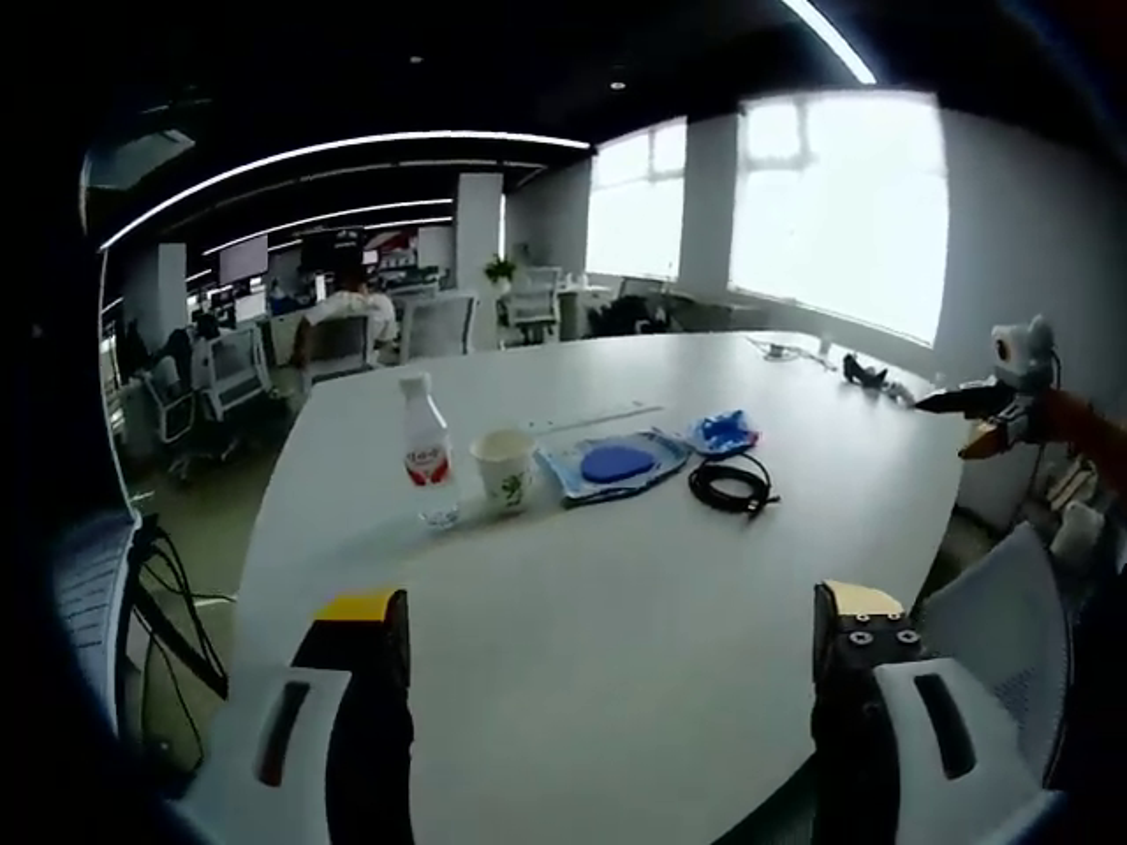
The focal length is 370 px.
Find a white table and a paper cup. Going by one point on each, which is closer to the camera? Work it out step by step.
White table: pixel (581, 617), depth ≈ 30.2 cm
Paper cup: pixel (504, 469), depth ≈ 39.0 cm
Compare the depths: 30.2 < 39.0
Answer: white table
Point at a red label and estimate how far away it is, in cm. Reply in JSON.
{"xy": [425, 455], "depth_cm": 34.4}
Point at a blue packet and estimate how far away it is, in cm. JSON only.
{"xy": [722, 432], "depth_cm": 61.2}
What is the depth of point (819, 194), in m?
1.89
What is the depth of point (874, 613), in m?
0.07
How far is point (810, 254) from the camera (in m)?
2.13
